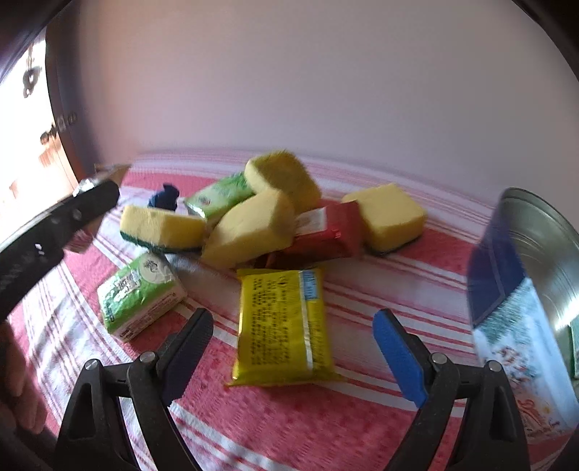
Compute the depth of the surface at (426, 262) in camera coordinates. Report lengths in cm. about 18.6 centimetres
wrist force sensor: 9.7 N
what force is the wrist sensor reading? the wrist force sensor reads 9.7 N.
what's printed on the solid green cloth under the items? the cloth isn't green, it's red and white striped
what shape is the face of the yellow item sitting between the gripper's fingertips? roughly rectangular
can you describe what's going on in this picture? a black two-fingered gripper is over a yellow item on a red and white patterned cloth, with a pile of small colourful items behind it and part of a round container on the right.
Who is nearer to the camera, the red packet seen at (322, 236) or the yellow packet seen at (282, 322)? the yellow packet
